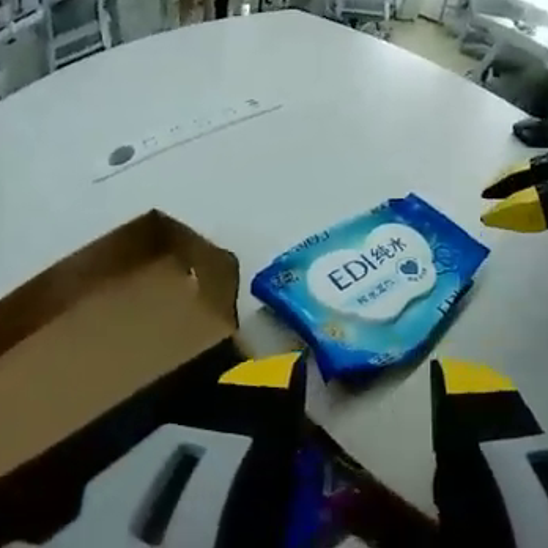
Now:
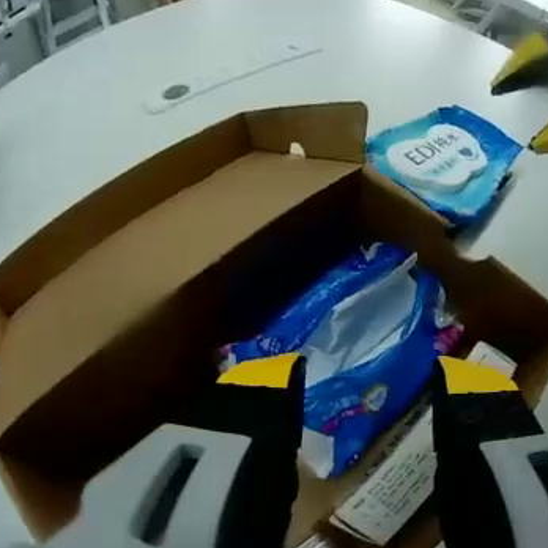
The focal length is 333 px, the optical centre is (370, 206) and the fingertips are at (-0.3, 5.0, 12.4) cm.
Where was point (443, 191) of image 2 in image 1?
[370, 324]
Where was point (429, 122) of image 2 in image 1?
[372, 221]
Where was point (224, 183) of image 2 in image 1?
[136, 294]
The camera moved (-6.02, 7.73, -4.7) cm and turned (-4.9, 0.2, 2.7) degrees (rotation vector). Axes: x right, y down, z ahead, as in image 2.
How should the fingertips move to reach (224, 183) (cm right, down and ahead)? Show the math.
Same point in image 1: (136, 294)
Lens distortion: too large to triangulate
Depth ≈ 23.8 cm
Right of the camera ≈ -11.3 cm
Down from the camera ≈ -1.8 cm
From the fingertips = (right, down, depth) - fingertips = (-11.3, -1.8, 23.8) - (-0.3, 5.0, 12.4) = (-11.0, -6.8, 11.4) cm
Is that point where the fingertips would close? no
